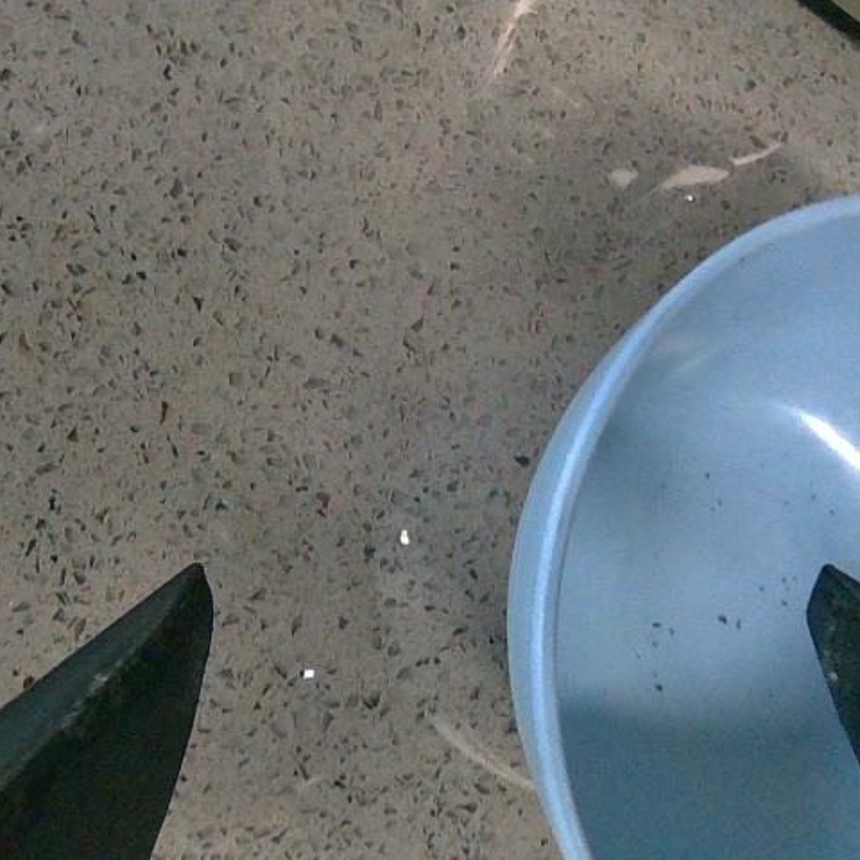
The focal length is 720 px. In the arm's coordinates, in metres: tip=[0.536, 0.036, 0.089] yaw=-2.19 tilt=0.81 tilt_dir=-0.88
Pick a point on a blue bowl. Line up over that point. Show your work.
Blue bowl: at (801, 412)
Where the gripper would land: (498, 591)
Gap right in the picture: about 0.081 m
Gap up in the picture: about 0.042 m
Picture right, in the arm's axes = (cos(yaw), sin(yaw)) = (cos(-2.19), sin(-2.19)) = (-0.580, -0.814)
Picture up, in the arm's axes = (-sin(yaw), cos(yaw)) = (0.814, -0.580)
Move = gap right * picture right + gap up * picture up = 0.081 * (-0.580, -0.814) + 0.042 * (0.814, -0.580) = (-0.013, -0.090) m
Target = tip + move = (0.536, 0.036) + (-0.013, -0.090) = (0.523, -0.054) m
Distance to move = sqrt((-0.013)^2 + (-0.090)^2) = 0.091 m
Lined up before the move (within 0.02 m)? 0.091 >= 0.02, so no
